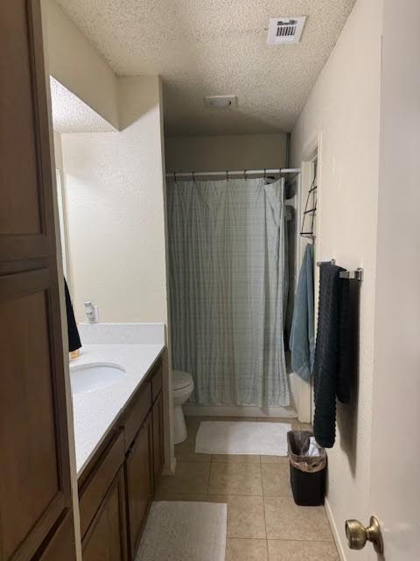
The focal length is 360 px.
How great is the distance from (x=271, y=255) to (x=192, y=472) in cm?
166

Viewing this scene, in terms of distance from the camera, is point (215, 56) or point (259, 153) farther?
point (259, 153)

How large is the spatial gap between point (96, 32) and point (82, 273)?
50.9 inches

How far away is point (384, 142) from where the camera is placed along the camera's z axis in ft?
2.28

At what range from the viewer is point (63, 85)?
4.99 feet

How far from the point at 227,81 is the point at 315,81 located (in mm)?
532

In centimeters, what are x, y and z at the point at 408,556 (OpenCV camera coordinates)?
(32, 44, 58)

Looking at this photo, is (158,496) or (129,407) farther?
(158,496)

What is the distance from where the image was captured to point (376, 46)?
1.25 metres

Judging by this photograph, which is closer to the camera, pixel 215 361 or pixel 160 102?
pixel 160 102

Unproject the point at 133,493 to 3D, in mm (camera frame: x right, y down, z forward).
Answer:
(-342, 951, 1626)

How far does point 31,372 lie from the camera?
725mm

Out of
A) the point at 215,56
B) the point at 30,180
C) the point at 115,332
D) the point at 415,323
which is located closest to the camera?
the point at 415,323

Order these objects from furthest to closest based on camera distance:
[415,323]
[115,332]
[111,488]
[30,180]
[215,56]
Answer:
1. [115,332]
2. [215,56]
3. [111,488]
4. [30,180]
5. [415,323]

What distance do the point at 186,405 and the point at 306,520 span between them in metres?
1.39

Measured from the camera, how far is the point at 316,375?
1.78 m

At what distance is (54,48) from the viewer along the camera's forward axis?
1.47 m

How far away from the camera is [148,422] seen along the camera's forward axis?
6.28 ft

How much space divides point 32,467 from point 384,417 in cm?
69

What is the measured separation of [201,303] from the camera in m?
2.98

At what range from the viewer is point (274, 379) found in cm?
303

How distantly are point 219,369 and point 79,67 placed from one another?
2.31m

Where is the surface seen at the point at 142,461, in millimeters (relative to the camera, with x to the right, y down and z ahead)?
(-332, 884, 1782)
